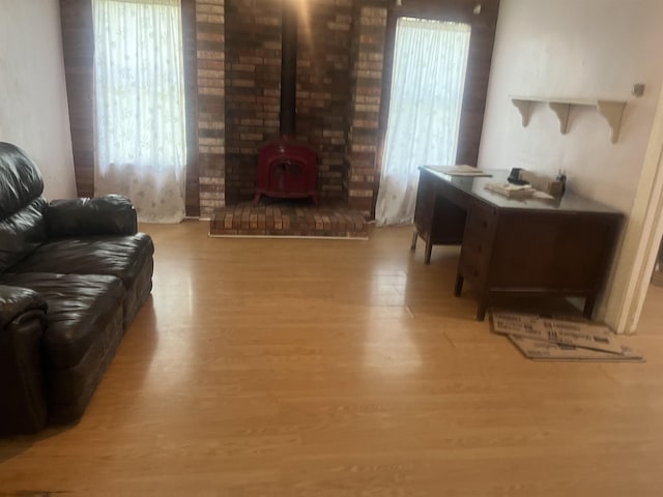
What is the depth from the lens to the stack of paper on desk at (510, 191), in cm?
301.4
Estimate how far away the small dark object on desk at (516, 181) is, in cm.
345.1
